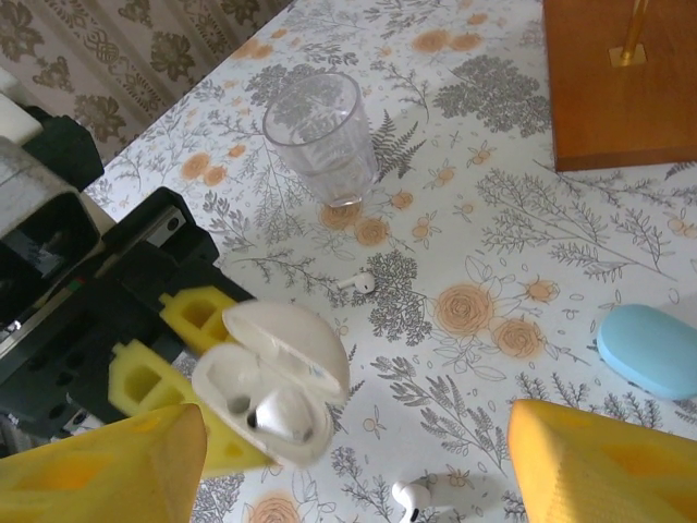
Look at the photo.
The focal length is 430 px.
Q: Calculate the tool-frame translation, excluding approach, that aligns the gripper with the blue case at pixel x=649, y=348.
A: Right by 6.5 inches, then down by 2.8 inches.
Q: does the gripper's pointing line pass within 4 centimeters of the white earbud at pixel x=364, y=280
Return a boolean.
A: false
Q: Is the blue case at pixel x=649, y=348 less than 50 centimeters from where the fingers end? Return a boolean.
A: true
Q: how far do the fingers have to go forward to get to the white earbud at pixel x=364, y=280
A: Approx. 9.0 inches.
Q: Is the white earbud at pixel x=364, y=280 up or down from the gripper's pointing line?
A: Down.
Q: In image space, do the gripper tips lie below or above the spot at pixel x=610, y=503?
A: Above.
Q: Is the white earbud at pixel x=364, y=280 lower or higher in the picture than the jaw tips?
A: Higher.
